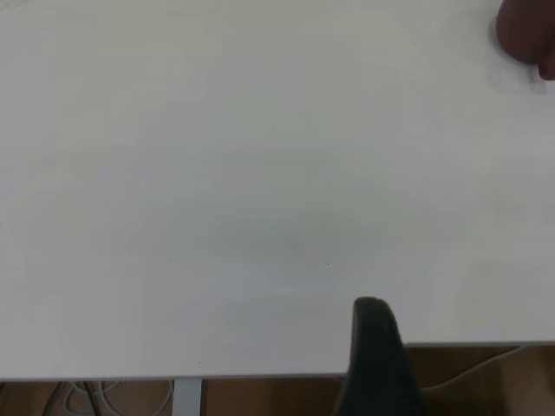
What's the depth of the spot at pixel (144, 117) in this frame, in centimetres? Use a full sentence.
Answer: Measured from the camera, the spot at pixel (144, 117) is 55.5 centimetres away.
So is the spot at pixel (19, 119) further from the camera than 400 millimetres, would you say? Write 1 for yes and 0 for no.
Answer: 1
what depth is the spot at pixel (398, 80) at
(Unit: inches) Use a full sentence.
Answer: From the viewpoint of this photo, the spot at pixel (398, 80) is 22.3 inches away.
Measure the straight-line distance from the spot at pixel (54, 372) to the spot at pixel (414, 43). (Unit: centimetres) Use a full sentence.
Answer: Measured point to point, the spot at pixel (54, 372) and the spot at pixel (414, 43) are 48.4 centimetres apart.
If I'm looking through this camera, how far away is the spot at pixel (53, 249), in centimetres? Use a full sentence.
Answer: The spot at pixel (53, 249) appears at a camera distance of 49.7 centimetres.
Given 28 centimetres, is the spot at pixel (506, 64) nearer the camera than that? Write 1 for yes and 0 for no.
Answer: 0
